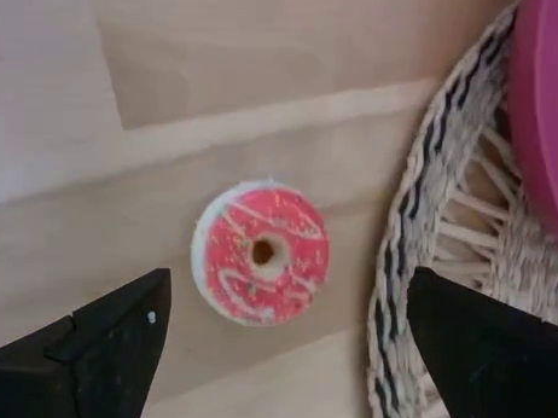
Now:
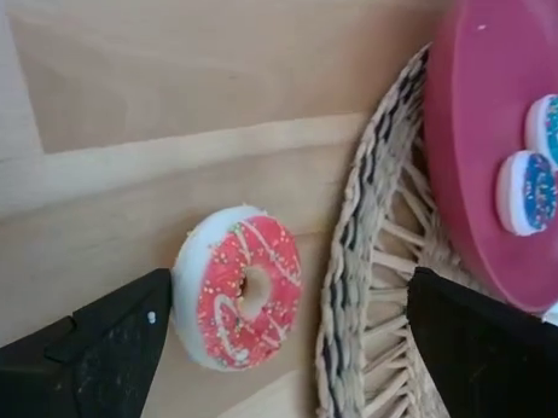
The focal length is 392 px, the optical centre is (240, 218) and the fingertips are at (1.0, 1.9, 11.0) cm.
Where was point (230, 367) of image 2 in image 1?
[257, 324]
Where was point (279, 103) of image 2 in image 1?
[337, 75]
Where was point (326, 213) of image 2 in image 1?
[387, 181]
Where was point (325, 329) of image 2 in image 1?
[378, 294]
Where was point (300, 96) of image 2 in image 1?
[359, 66]
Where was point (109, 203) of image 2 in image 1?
[174, 170]
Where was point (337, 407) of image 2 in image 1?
[388, 369]
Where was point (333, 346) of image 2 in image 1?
[387, 311]
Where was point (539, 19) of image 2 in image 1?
out of view
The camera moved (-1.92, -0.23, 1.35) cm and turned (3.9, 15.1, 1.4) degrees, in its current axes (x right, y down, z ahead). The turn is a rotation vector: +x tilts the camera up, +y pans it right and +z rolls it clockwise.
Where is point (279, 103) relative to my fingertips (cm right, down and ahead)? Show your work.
In image 1: (337, 75)
Lens distortion: small
Without the rotation = (337, 75) rotated by (-3.9, -15.1, -1.4) degrees = (228, 107)
Parallax in x = 228 − 279 = -51 px
Pixels from centre = 228 − 240 = -12 px
Depth = (focal length × move right − pixels from centre × move ahead) / parallax = (392 × (-1.92) − (-12) × 1.35) / (-51) = (-752.64 − (-16.2)) / (-51) = -736.44 / (-51) = 14.4 cm
Right of the camera = (x − centre x) × depth / focal length = (279 − 240) × 14.4 / 392 = 1.4 cm
Down from the camera = (y − centre y) × depth / focal length = (103 − 218) × 14.4 / 392 = -4.2 cm
Offset = (right, down, depth) − fingertips = (1.4, -4.2, 14.4) − (1.0, 1.9, 11.0) = (0.4, -6.1, 3.4) cm
Would the fingertips close on that exact spot? no
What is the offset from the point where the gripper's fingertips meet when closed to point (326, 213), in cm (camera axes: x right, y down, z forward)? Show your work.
In image 1: (387, 181)
Lens distortion: small
Without the rotation = (387, 181) rotated by (-3.9, -15.1, -1.4) degrees = (277, 207)
Parallax in x = 277 − 326 = -49 px
Pixels from centre = 277 − 240 = 37 px
Depth = (focal length × move right − pixels from centre × move ahead) / parallax = (392 × (-1.92) − 37 × 1.35) / (-49) = (-752.64 − 49.95) / (-49) = -802.59 / (-49) = 16.4 cm
Right of the camera = (x − centre x) × depth / focal length = (326 − 240) × 16.4 / 392 = 3.6 cm
Down from the camera = (y − centre y) × depth / focal length = (213 − 218) × 16.4 / 392 = -0.2 cm
Offset = (right, down, depth) − fingertips = (3.6, -0.2, 16.4) − (1.0, 1.9, 11.0) = (2.6, -2.1, 5.4) cm
Would the fingertips close on that exact spot? no
